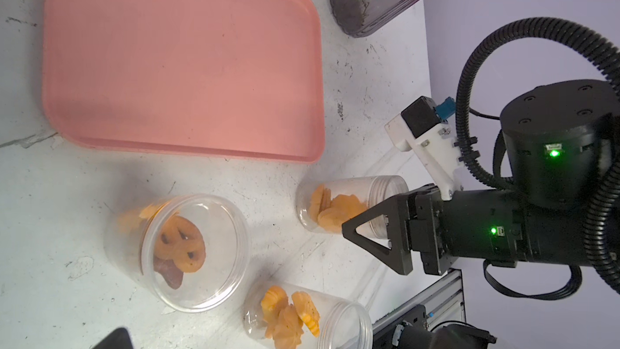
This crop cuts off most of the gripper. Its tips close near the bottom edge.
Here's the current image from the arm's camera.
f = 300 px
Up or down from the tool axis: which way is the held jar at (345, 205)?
down

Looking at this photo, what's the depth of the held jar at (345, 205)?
0.348 metres

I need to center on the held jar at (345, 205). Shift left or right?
right

